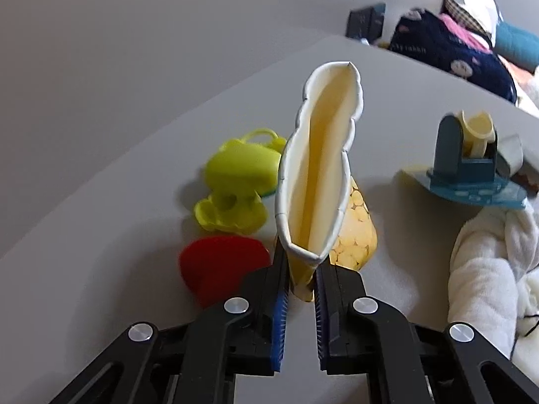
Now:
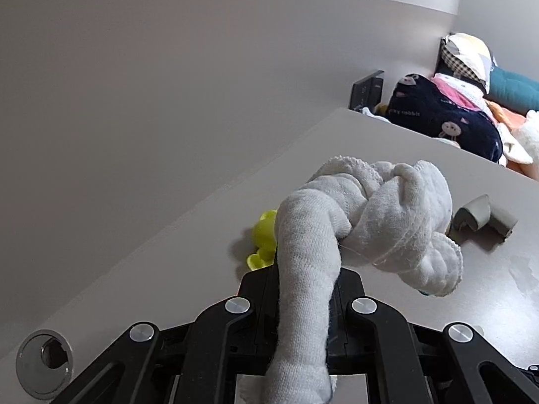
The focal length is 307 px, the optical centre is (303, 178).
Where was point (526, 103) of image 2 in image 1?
[533, 60]
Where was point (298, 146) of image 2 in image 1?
[281, 71]
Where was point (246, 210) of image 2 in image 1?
[206, 143]
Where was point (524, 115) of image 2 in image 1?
[531, 72]
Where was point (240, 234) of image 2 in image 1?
[194, 173]
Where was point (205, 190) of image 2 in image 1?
[156, 120]
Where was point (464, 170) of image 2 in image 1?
[482, 108]
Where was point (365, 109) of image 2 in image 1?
[363, 40]
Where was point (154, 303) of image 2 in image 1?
[75, 269]
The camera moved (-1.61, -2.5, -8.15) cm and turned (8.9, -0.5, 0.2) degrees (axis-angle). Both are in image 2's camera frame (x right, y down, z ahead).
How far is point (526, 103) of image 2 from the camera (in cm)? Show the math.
In image 1: (533, 60)
Lens distortion: too large to triangulate
Depth by eye ≈ 152.3 cm
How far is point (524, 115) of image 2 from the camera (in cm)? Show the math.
In image 1: (531, 72)
Lens distortion: too large to triangulate
Depth by eye ≈ 156.0 cm
